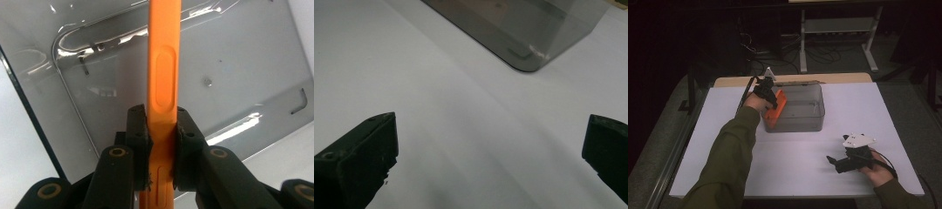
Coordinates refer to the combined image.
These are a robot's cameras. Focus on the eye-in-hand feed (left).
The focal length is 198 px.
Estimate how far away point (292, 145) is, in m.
0.199
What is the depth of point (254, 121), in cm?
18.9
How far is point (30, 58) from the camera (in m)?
0.151
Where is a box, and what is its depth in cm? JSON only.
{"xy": [240, 68], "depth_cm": 18.4}
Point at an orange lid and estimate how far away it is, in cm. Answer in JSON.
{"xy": [164, 91], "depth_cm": 8.4}
